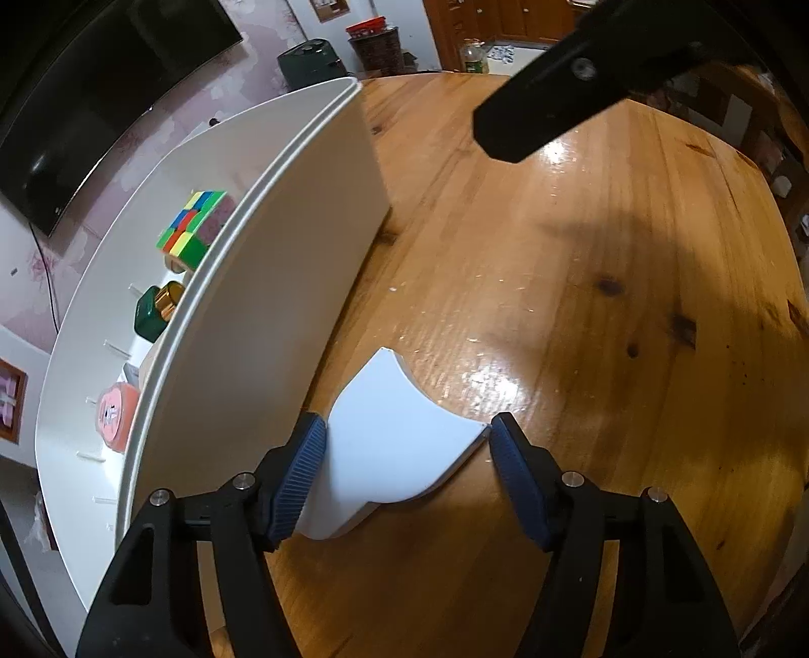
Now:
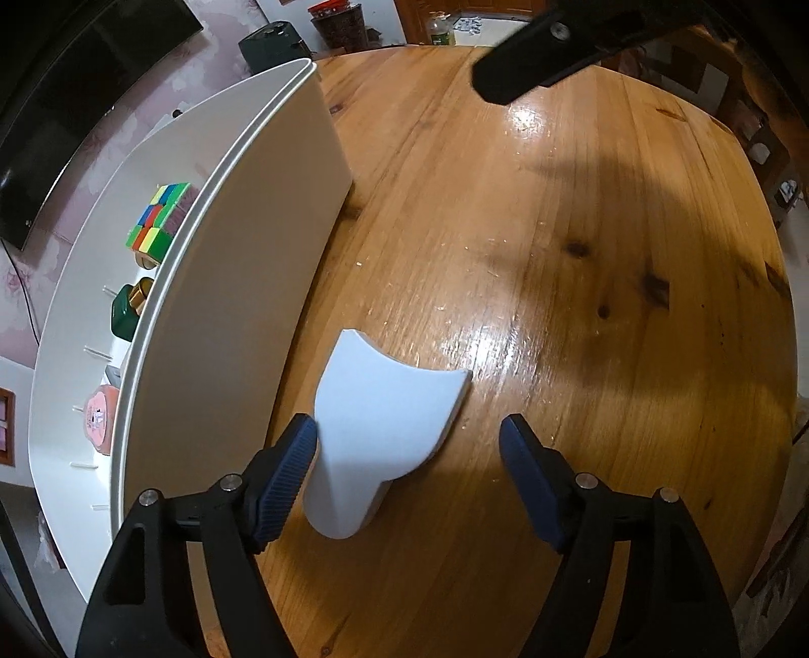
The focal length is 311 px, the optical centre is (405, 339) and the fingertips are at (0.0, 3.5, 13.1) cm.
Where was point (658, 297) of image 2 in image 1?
[686, 337]
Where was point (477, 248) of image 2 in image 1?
[512, 281]
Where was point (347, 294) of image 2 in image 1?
[380, 318]
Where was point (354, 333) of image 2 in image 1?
[389, 353]
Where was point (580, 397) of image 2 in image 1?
[605, 435]
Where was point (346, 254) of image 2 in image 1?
[380, 277]
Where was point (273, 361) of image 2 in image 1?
[300, 377]
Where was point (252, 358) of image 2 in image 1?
[281, 372]
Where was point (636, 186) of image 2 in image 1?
[667, 223]
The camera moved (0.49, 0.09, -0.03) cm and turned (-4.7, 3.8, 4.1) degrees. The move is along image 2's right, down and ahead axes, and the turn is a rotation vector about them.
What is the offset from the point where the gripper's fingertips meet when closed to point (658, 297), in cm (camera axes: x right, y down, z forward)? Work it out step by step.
Match in image 1: (686, 337)
Lens distortion: too large to triangulate
Depth by eye ≈ 11.4 cm
Right of the camera ≈ 12.4 cm
Down from the camera ≈ -2.0 cm
From the fingertips = (right, down, depth) - fingertips = (12.4, -2.0, 11.4) - (0.0, 3.5, 13.1) = (12.4, -5.5, -1.7) cm
Would the fingertips close on that exact spot? no
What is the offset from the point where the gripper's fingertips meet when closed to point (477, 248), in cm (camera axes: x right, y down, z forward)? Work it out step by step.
Match in image 1: (512, 281)
Lens distortion: small
Corrected for the turn = (512, 281) rotated by (4.7, -3.8, -4.1) degrees = (486, 249)
Disparity in x = 486 - 477 = 9 px, too small to triangulate
Depth by eye ≈ 14.3 cm
Right of the camera ≈ 3.5 cm
Down from the camera ≈ -4.4 cm
From the fingertips = (right, down, depth) - fingertips = (3.5, -4.4, 14.3) - (0.0, 3.5, 13.1) = (3.5, -7.9, 1.2) cm
Would the fingertips close on that exact spot? no
